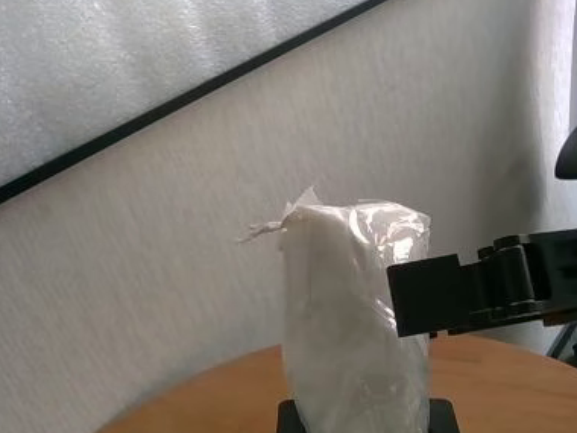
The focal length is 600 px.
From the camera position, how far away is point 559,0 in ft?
4.004

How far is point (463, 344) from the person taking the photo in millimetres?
516

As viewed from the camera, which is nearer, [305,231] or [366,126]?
[305,231]

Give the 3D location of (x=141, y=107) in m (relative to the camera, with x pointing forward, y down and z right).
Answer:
(0.543, -0.096, -0.129)

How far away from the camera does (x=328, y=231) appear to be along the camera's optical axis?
0.560ft

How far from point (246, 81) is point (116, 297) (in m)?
0.263

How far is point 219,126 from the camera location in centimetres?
63.4

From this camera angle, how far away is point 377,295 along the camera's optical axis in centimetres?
16.3

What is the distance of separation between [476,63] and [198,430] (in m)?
0.769

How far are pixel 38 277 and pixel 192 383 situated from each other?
177mm

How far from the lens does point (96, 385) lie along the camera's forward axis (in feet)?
1.853

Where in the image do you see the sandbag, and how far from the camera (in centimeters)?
[351,368], 15.7 centimeters

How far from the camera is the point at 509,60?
1.095 meters

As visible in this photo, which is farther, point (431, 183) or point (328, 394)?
point (431, 183)

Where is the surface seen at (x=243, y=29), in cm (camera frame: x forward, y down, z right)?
(61.3, -18.7, -4.4)

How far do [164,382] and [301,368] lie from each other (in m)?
0.493

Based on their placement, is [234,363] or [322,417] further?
[234,363]

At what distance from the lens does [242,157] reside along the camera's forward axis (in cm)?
66.1
